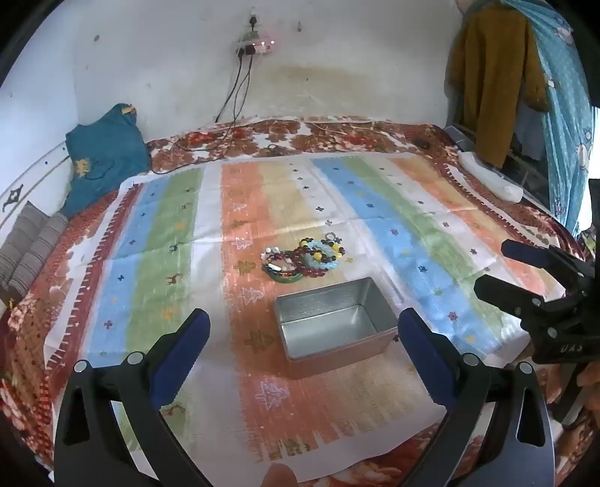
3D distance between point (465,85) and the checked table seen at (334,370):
checked table not visible
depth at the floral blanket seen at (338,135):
94.8 cm
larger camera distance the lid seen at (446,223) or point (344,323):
not visible
